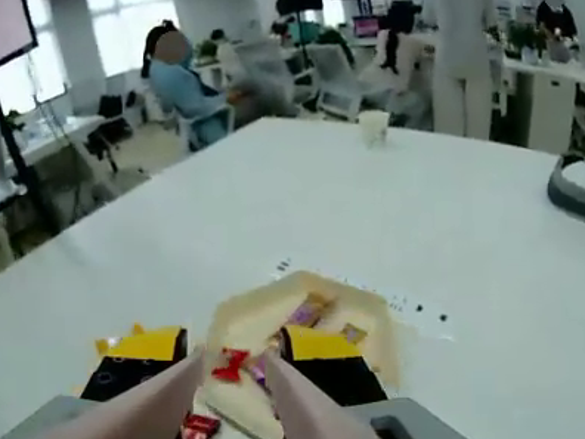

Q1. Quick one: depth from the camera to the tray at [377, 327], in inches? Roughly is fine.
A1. Approximately 13 inches.

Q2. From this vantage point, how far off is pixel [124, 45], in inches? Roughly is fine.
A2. Approximately 152 inches.

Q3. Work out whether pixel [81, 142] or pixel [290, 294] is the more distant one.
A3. Pixel [81, 142].

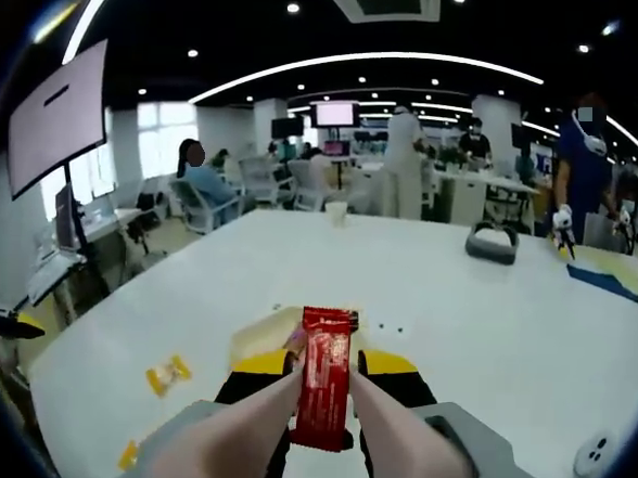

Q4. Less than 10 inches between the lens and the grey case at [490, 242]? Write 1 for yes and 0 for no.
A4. 0

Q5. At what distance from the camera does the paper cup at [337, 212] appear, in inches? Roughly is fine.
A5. Approximately 31 inches.

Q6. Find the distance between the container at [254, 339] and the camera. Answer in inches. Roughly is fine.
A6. Approximately 13 inches.

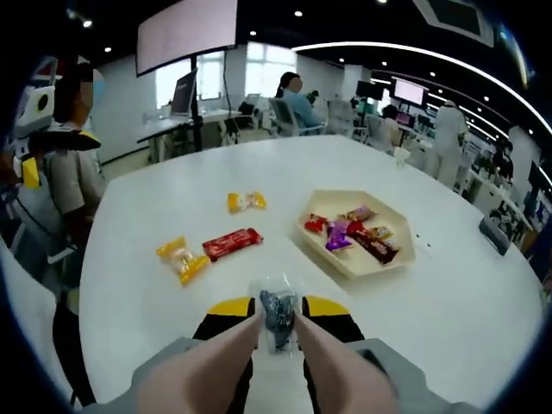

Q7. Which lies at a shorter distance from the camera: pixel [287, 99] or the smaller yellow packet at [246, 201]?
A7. The smaller yellow packet at [246, 201].

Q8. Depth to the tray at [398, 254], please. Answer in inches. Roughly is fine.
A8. Approximately 10 inches.

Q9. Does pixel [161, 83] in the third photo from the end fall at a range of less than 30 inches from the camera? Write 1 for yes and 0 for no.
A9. 0

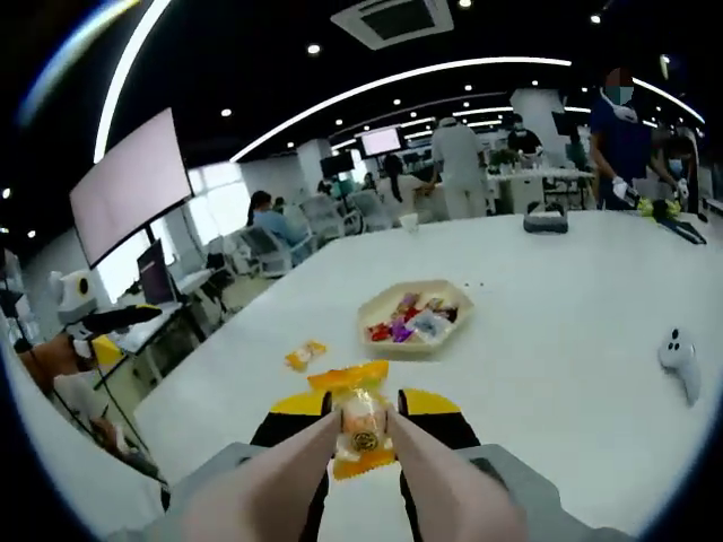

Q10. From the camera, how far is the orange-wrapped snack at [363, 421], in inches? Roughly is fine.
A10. Approximately 4 inches.

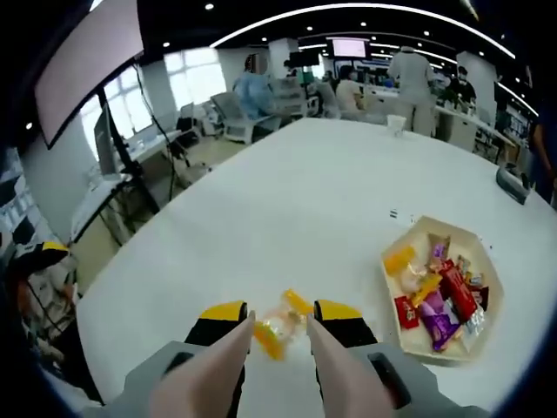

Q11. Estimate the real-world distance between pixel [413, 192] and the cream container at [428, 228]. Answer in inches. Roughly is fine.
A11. Approximately 5 inches.

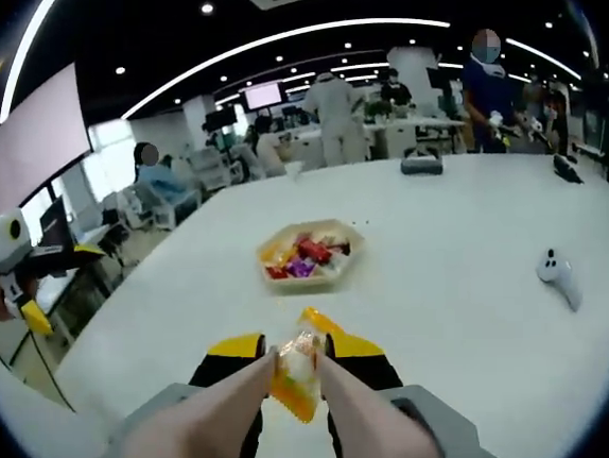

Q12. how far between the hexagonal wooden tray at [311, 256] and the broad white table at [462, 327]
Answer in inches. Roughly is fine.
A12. Approximately 11 inches.

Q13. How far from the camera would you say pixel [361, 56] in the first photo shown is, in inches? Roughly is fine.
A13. Approximately 78 inches.

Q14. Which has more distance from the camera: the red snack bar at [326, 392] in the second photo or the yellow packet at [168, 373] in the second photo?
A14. The yellow packet.

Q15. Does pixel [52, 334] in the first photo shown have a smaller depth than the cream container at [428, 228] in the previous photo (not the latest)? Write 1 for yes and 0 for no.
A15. 0

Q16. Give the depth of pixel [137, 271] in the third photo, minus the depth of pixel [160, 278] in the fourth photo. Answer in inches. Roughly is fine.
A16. -16 inches.

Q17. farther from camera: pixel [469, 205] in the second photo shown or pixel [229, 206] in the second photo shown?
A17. Pixel [469, 205] in the second photo shown.

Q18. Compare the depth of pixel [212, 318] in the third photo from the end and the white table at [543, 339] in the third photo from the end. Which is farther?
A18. Pixel [212, 318] in the third photo from the end.

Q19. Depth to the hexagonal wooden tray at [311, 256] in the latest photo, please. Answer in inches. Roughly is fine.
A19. Approximately 16 inches.

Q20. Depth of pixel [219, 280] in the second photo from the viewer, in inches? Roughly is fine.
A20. Approximately 21 inches.

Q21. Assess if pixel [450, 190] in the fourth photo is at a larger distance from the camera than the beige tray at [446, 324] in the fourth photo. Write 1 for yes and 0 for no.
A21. 1

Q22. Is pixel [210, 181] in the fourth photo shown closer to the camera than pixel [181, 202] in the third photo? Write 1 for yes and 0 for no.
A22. 0

